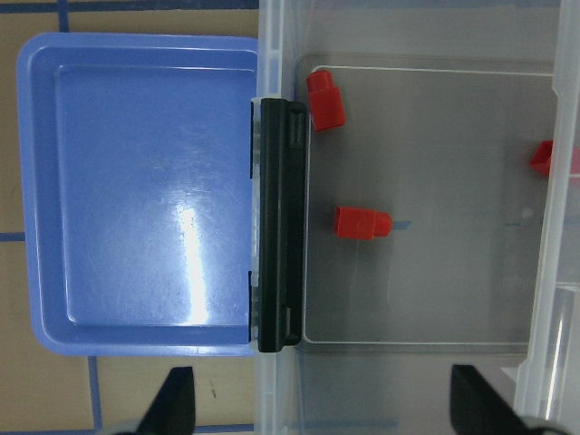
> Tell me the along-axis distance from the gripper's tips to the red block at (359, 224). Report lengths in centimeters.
27.6
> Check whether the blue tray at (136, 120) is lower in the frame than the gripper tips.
No
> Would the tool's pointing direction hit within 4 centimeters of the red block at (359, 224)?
No
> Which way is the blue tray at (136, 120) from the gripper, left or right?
left
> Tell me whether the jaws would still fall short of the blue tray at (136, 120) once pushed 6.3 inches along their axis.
Yes
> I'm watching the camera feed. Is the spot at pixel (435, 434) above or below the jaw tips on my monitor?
Below
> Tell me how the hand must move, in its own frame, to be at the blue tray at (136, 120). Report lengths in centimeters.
left: 18.0; up: 13.2; forward: 30.4
